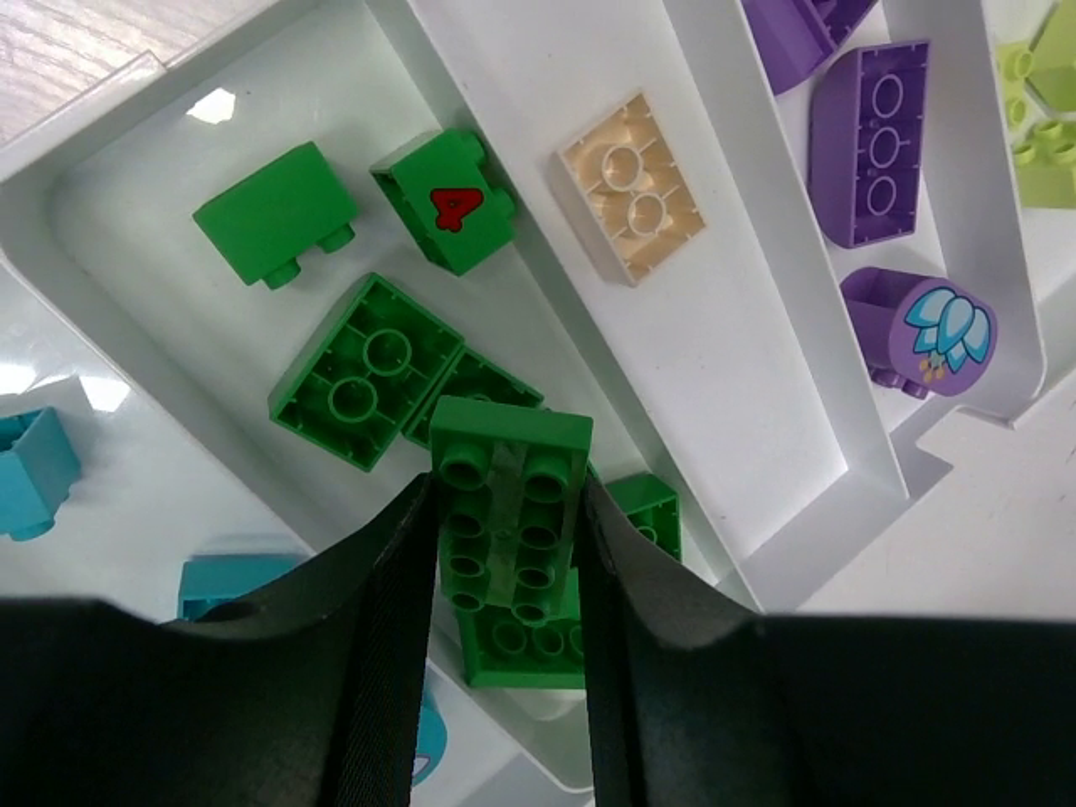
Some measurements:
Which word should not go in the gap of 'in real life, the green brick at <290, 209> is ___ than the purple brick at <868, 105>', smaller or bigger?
bigger

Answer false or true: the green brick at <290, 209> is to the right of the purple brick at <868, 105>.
false

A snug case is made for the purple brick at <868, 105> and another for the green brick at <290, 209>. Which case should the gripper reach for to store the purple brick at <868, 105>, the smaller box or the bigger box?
the bigger box

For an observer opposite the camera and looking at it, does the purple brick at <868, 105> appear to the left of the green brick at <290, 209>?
yes

